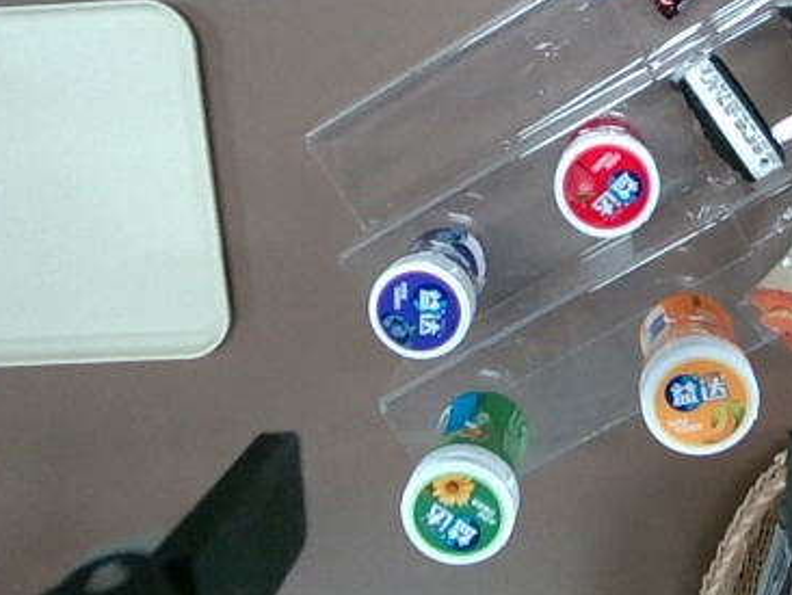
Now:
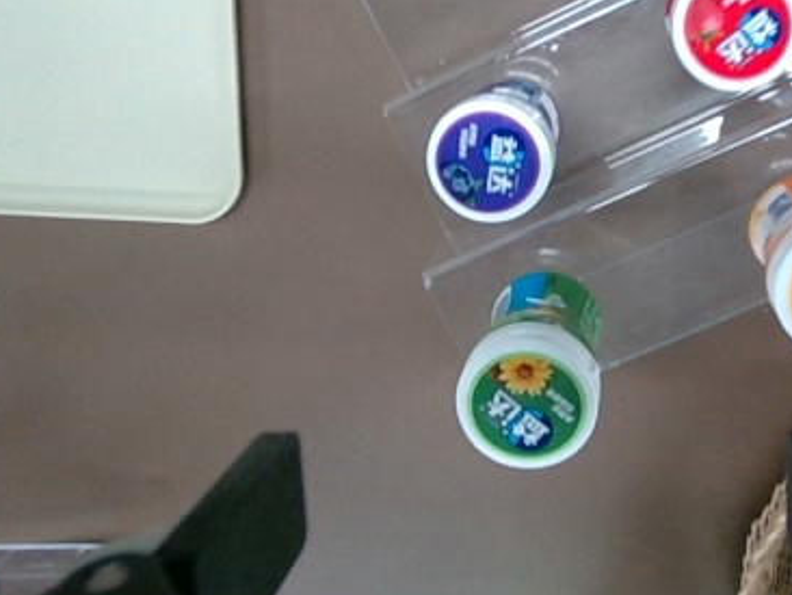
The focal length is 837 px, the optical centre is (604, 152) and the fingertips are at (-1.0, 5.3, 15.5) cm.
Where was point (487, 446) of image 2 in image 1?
[430, 549]
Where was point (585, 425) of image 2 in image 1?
[506, 525]
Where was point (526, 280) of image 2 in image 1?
[462, 400]
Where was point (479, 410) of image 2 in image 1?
[420, 520]
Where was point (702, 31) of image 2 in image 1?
[578, 193]
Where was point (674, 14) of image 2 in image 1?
[555, 179]
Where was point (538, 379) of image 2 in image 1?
[464, 492]
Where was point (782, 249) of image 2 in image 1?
[645, 372]
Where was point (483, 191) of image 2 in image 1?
[417, 334]
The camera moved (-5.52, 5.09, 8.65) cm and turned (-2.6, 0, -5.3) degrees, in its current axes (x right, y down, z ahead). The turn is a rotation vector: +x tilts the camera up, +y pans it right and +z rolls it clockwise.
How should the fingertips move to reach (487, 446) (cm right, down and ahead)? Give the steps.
Match in image 1: (430, 549)
Lens distortion: small
With the camera's turn undone = (430, 549) rotated by (2.6, 0, 5.3) degrees = (400, 486)
Parallax in x = 400 - 487 = -87 px
Pixels from centre = 400 - 604 = -204 px
Depth = (focal length * move right - pixels from centre * move ahead) / parallax = (837 * (-5.52) - (-204) * 8.65) / (-87) = (-4620.24 - (-1764.6)) / (-87) = -2855.64 / (-87) = 32.8 cm
Right of the camera = (x - centre x) * depth / focal length = (487 - 604) * 32.8 / 837 = -4.6 cm
Down from the camera = (y - centre y) * depth / focal length = (446 - 152) * 32.8 / 837 = 11.5 cm
From the fingertips = (right, down, depth) - fingertips = (-4.6, 11.5, 32.8) - (-1.0, 5.3, 15.5) = (-3.6, 6.2, 17.3) cm
Between the fingers? no
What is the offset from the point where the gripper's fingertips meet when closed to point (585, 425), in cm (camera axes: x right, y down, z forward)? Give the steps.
Match in image 1: (506, 525)
Lens distortion: small
With the camera's turn undone = (506, 525) rotated by (2.6, 0, 5.3) degrees = (476, 470)
Parallax in x = 476 - 585 = -109 px
Pixels from centre = 476 - 604 = -128 px
Depth = (focal length * move right - pixels from centre * move ahead) / parallax = (837 * (-5.52) - (-128) * 8.65) / (-109) = (-4620.24 - (-1107.2)) / (-109) = -3513.04 / (-109) = 32.2 cm
Right of the camera = (x - centre x) * depth / focal length = (585 - 604) * 32.2 / 837 = -0.7 cm
Down from the camera = (y - centre y) * depth / focal length = (425 - 152) * 32.2 / 837 = 10.5 cm
From the fingertips = (right, down, depth) - fingertips = (-0.7, 10.5, 32.2) - (-1.0, 5.3, 15.5) = (0.3, 5.2, 16.7) cm
Between the fingers? no
